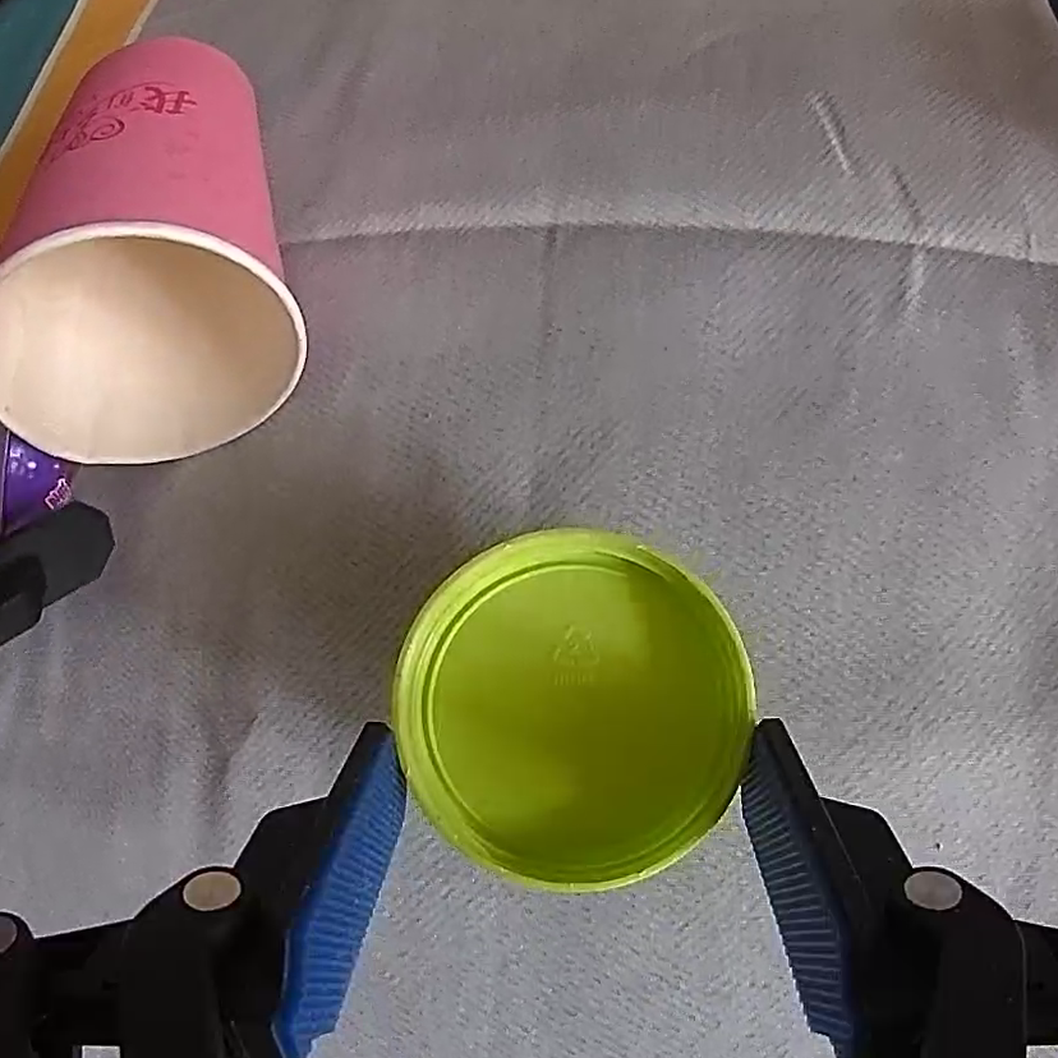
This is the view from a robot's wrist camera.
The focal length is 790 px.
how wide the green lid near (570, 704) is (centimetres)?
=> approximately 5.7 cm
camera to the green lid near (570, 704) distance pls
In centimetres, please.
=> approximately 12.3 cm
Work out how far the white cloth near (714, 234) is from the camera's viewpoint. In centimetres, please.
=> approximately 15.6 cm
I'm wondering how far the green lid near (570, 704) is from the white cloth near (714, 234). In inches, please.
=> approximately 4.0 in
